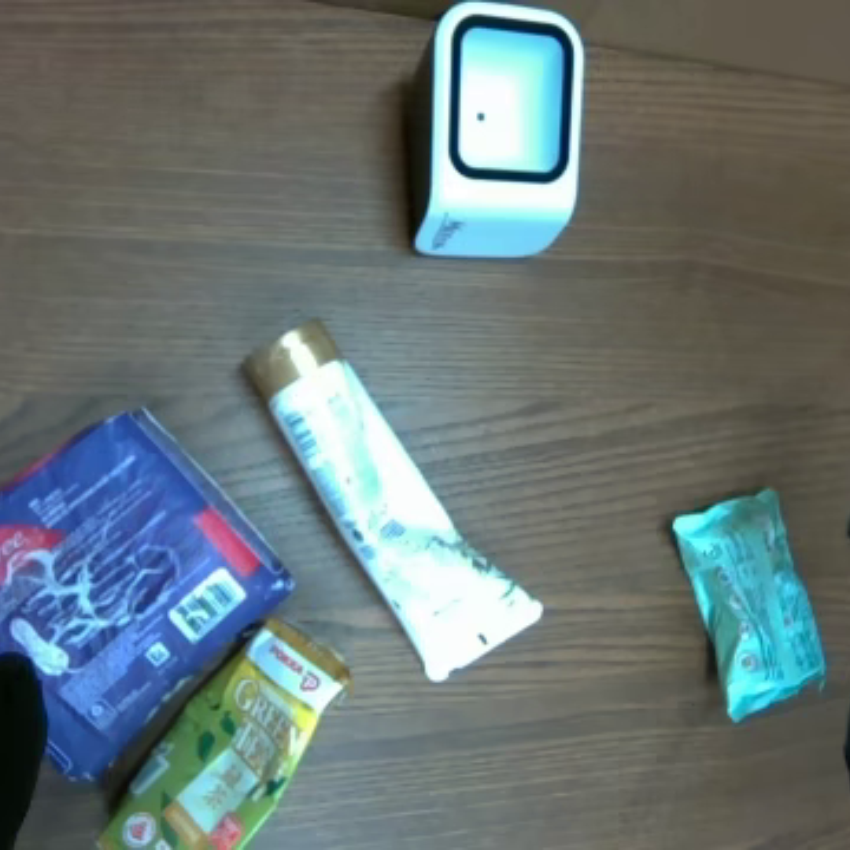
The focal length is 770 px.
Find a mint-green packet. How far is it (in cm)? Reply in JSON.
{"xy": [730, 539], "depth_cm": 49.2}
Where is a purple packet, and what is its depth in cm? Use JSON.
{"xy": [107, 574], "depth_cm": 34.8}
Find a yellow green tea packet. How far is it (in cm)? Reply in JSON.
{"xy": [218, 770], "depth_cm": 36.3}
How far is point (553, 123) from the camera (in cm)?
43.3
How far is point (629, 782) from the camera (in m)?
0.47
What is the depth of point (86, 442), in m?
0.36
